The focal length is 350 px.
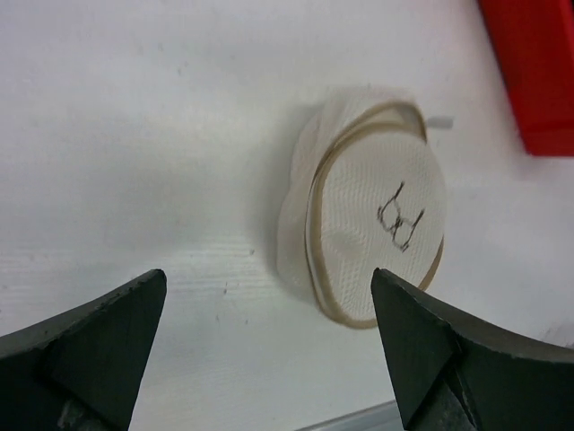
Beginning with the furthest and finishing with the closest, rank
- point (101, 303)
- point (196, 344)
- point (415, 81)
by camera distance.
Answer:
point (415, 81), point (196, 344), point (101, 303)

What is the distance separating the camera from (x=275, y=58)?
262 mm

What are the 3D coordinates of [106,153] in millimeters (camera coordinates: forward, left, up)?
(217, 116, 40)

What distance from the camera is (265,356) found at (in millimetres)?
284

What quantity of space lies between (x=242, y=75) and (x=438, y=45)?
0.209 m

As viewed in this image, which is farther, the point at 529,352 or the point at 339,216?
the point at 339,216

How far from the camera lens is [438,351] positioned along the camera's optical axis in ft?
0.290

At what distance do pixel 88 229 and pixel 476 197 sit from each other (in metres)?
0.375

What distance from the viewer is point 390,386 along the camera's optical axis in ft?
1.166

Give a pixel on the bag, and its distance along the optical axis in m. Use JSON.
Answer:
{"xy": [372, 242], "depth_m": 0.260}

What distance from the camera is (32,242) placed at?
0.204 meters

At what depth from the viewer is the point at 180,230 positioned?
9.54 inches

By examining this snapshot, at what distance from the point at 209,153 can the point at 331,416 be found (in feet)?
0.851

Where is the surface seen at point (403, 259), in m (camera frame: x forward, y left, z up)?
(0.287, -0.091, -0.034)

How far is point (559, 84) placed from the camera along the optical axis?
0.344m

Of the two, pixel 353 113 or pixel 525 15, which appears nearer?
pixel 353 113

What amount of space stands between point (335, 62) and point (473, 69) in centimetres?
17.8

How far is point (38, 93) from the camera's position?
0.198 m
